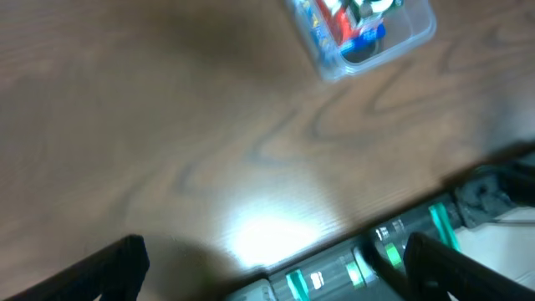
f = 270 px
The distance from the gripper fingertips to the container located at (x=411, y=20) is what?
0.355 meters

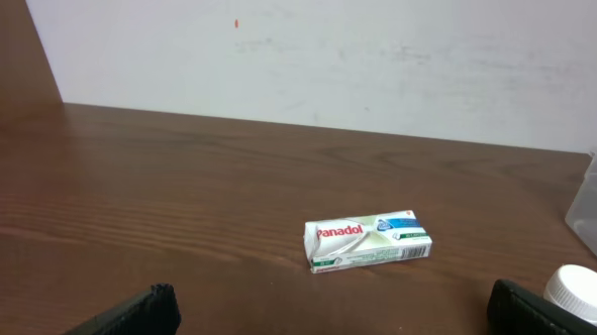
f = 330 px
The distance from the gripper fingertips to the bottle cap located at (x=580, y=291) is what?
0.163 meters

